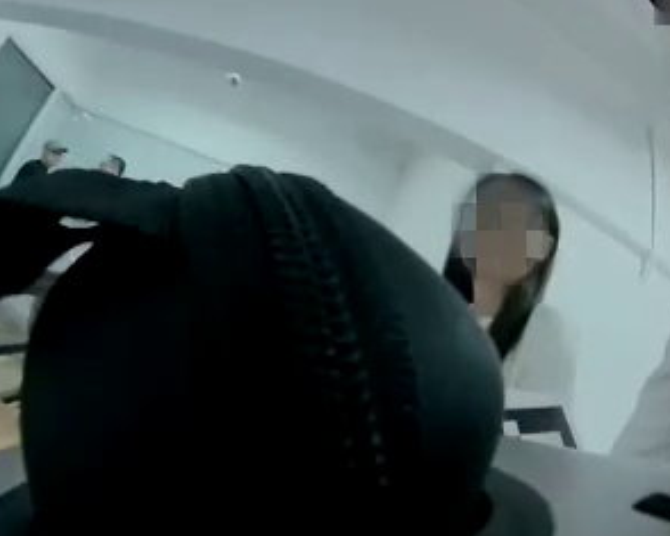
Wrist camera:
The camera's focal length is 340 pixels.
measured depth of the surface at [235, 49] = 4.2ft
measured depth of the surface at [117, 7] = 4.0ft
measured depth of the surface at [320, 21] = 4.5ft
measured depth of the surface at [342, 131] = 11.3ft
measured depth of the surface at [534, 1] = 5.3ft
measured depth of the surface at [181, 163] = 10.1ft
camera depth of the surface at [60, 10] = 3.8ft
